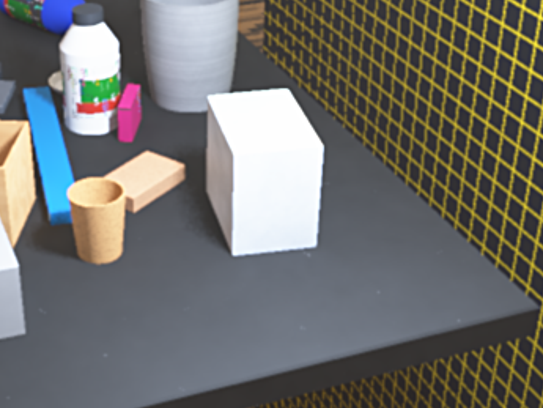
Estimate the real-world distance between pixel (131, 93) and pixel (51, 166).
4.9 in.
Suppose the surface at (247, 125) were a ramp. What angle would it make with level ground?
0°.
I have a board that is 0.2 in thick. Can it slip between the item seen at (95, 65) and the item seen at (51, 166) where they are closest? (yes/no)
Yes.
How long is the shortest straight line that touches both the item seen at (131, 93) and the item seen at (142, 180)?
1.9 in.
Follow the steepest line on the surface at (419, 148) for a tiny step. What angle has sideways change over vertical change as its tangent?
0°.
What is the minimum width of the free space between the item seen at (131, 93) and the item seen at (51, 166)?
2.2 in.
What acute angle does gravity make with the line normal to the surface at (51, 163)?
0°.
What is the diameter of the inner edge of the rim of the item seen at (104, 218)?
1.7 in.
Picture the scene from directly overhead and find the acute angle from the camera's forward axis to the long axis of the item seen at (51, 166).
17°.
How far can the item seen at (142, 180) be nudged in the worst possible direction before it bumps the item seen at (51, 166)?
0.7 in.
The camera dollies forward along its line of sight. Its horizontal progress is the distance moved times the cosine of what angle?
31°.
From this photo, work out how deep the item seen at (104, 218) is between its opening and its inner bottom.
2.0 in.
